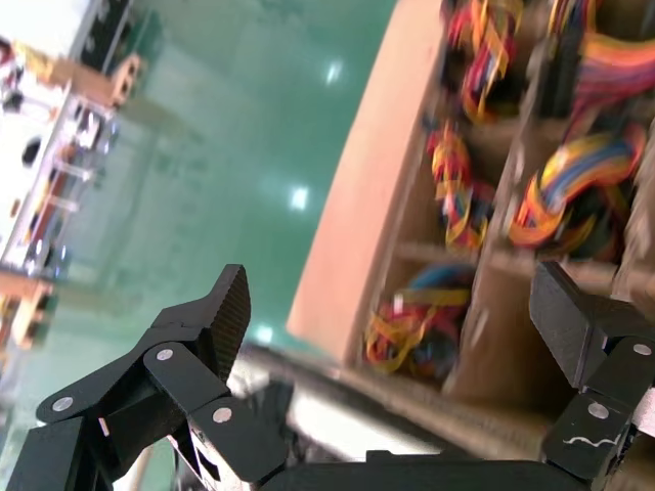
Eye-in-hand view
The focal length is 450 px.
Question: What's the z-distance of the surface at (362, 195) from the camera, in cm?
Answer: 40 cm

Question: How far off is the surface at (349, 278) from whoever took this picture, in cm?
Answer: 37 cm

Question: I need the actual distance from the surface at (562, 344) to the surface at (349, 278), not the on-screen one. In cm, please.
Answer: 25 cm

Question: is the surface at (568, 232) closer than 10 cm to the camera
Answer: no

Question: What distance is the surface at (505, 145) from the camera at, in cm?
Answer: 30 cm

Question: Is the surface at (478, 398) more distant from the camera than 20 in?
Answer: no

